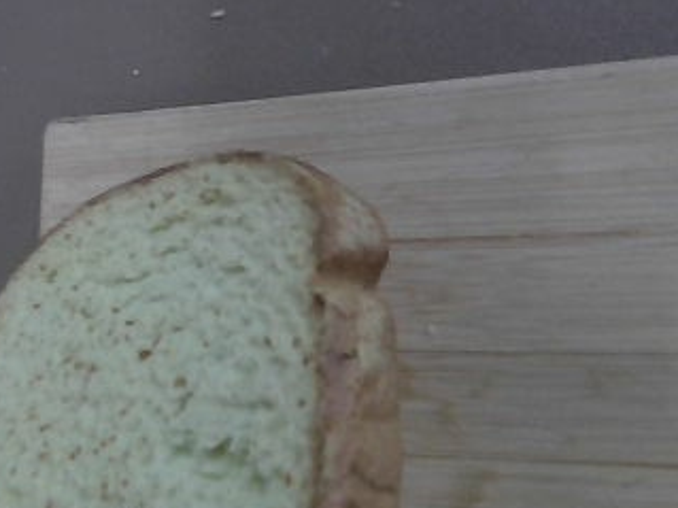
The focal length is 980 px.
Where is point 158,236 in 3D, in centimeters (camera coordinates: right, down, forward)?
(-3.3, -0.3, 18.0)

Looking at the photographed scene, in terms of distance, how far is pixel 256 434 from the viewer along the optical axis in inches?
6.25

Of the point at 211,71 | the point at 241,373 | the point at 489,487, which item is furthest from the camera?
the point at 211,71

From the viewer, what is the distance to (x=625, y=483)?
207 mm

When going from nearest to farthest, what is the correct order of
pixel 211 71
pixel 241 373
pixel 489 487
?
pixel 241 373
pixel 489 487
pixel 211 71

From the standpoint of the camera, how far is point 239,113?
0.247 metres

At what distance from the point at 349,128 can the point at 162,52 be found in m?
0.070

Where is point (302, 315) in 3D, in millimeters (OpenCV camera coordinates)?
(-6, 10, 162)

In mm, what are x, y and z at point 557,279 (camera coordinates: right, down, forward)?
(46, 5, 218)

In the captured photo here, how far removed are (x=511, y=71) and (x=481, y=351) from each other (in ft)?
0.240

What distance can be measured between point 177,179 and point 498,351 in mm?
81

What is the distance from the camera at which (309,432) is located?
155 millimetres

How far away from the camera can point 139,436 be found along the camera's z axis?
0.168 metres

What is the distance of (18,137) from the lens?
28.4 cm

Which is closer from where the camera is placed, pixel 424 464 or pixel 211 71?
pixel 424 464

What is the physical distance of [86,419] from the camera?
17.4 centimetres

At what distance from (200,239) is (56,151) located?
3.96 inches

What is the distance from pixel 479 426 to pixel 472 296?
2.8 cm

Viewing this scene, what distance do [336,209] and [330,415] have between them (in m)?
0.036

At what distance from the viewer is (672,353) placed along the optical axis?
21.0 centimetres

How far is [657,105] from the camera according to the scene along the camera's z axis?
0.722 feet

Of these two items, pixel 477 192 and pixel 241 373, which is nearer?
pixel 241 373
